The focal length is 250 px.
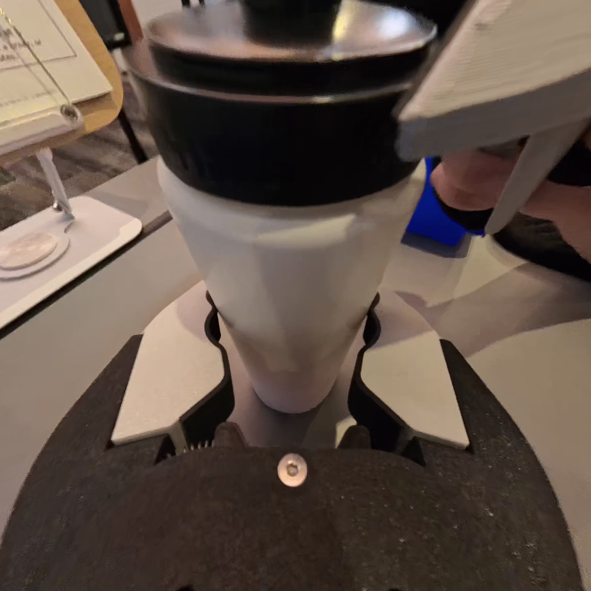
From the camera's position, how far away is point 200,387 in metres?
0.070

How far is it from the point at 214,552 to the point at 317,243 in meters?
0.056

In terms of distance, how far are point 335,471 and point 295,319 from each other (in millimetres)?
40

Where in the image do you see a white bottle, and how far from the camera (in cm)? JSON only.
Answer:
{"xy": [287, 287], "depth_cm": 6.4}

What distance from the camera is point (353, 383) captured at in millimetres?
75

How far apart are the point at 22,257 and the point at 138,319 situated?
182 millimetres

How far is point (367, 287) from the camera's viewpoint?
7.7cm

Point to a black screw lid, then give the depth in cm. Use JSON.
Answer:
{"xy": [271, 144], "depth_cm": 4.0}

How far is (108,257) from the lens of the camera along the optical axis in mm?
312

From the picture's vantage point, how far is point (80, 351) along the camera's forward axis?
234 mm

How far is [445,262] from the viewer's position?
11.57 inches

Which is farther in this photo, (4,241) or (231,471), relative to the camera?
(4,241)

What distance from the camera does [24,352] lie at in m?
0.234

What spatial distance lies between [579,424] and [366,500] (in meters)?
0.256

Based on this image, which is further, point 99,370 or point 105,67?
point 105,67

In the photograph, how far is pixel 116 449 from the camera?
5.6 cm

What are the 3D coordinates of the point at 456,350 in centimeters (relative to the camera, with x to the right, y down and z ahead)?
(5.4, 1.9, 8.4)

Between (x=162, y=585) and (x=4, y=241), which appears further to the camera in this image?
(x=4, y=241)

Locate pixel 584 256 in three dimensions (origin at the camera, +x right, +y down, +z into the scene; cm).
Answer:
(17.0, -2.3, 14.5)
